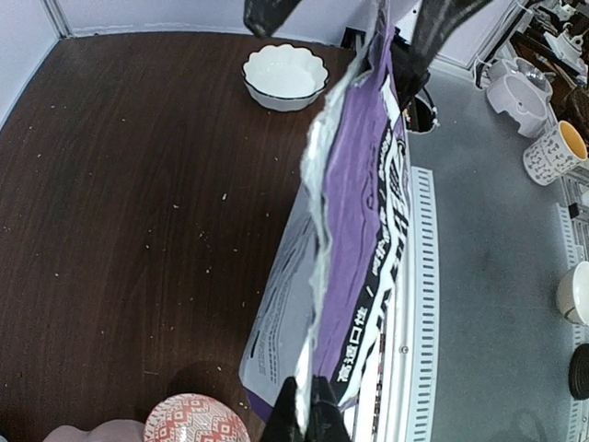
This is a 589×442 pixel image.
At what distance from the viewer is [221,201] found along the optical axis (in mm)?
409

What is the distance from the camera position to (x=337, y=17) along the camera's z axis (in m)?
0.538

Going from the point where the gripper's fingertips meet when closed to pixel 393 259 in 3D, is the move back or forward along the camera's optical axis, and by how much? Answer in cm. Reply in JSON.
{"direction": "forward", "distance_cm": 6.7}

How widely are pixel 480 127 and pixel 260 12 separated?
1.908ft

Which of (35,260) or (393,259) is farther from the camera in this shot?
(35,260)

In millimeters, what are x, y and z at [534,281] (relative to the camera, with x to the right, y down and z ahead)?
(405, 88, 433)

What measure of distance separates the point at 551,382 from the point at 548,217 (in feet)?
1.037

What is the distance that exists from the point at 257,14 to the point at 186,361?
1.180ft

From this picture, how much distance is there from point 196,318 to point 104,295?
5.20 inches

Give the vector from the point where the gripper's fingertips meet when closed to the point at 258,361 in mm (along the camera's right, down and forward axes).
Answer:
(-26, 21, 72)

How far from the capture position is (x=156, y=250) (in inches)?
14.75

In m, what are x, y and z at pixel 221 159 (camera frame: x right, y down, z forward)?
(-0.117, -0.103, 0.430)

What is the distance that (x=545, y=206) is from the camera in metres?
0.492

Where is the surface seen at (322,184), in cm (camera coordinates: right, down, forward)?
(0.6, -1.3, 8.8)

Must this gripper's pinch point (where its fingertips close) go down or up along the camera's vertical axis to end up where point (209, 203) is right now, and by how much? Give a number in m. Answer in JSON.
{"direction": "up", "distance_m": 0.089}

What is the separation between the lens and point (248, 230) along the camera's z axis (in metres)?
0.401

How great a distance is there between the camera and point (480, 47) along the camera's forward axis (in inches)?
20.93

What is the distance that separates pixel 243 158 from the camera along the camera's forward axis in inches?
17.10

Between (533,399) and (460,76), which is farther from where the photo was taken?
(460,76)

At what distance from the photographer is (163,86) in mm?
463

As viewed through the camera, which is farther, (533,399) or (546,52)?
(546,52)

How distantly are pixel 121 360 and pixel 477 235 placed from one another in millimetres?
545

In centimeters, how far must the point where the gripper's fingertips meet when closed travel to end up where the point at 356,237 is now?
6.4

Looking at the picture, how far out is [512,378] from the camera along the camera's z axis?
14.69 inches

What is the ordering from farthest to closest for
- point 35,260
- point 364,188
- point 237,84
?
point 237,84, point 35,260, point 364,188

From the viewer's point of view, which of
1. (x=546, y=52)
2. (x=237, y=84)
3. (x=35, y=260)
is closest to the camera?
(x=35, y=260)

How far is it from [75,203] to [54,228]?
5.2cm
